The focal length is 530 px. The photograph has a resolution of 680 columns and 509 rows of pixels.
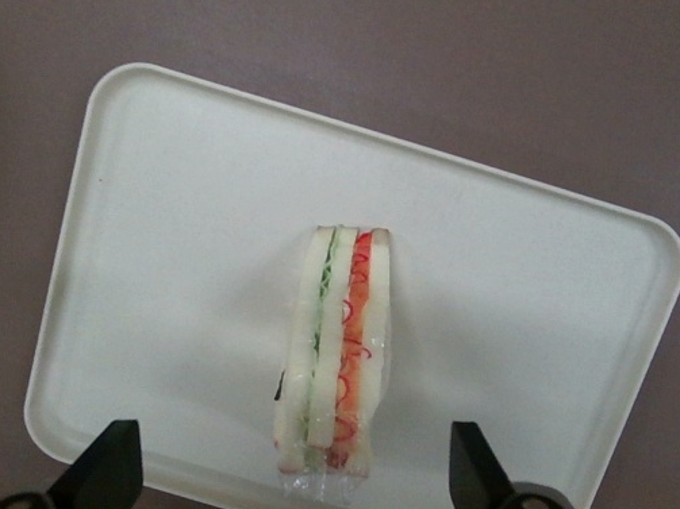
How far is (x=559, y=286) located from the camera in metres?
0.33

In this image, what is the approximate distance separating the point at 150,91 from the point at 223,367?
0.595ft

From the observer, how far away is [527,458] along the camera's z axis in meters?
0.35

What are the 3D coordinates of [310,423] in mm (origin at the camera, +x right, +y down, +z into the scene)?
(-15, 84, 259)

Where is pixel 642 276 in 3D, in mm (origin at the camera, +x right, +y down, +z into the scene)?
(191, 14, 329)

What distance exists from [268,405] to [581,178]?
0.812ft

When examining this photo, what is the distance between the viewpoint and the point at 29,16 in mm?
320

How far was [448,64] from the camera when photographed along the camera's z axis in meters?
0.32

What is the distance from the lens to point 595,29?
0.31 meters

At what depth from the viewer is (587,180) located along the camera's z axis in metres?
0.32

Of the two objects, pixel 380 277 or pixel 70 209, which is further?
pixel 70 209

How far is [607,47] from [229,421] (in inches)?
13.17

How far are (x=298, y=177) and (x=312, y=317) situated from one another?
0.312 ft

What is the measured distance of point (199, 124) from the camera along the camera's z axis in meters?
0.32

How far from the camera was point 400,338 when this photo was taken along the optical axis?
339mm

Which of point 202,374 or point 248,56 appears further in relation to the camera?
point 202,374

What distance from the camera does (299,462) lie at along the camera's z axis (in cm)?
26.2

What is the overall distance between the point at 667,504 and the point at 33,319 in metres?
0.44

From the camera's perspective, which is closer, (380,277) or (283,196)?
(380,277)

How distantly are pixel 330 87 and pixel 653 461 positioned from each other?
0.32 m

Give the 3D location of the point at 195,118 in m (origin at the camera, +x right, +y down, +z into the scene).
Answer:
(-0.089, -0.084, 0.323)

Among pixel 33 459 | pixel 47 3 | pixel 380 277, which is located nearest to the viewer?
pixel 380 277

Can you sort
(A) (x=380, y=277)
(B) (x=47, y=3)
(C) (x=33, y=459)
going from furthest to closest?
(C) (x=33, y=459) → (B) (x=47, y=3) → (A) (x=380, y=277)
